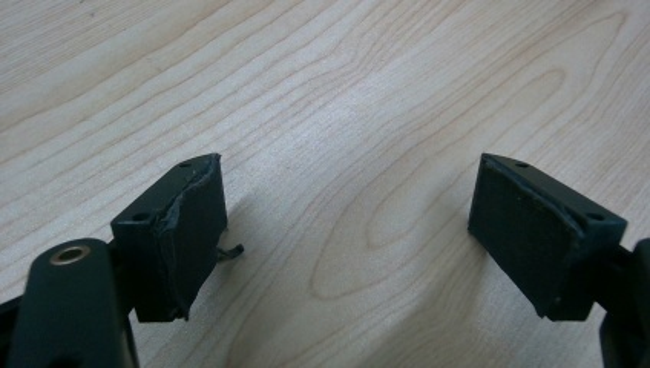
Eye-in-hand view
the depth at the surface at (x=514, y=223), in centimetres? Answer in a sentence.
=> The estimated depth of the surface at (x=514, y=223) from the camera is 7.1 cm.
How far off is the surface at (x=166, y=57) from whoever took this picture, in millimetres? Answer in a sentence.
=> The surface at (x=166, y=57) is at a depth of 130 mm.
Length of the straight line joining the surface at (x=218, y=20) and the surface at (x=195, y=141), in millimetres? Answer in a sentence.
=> The real-world distance between the surface at (x=218, y=20) and the surface at (x=195, y=141) is approximately 59 mm.
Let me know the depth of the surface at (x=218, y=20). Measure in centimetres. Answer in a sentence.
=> From the viewpoint of this photo, the surface at (x=218, y=20) is 13.9 cm away.
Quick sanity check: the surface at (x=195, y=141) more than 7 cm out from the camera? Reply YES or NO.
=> YES
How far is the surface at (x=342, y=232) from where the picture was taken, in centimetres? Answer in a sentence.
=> The surface at (x=342, y=232) lies at roughly 10.1 cm from the camera.
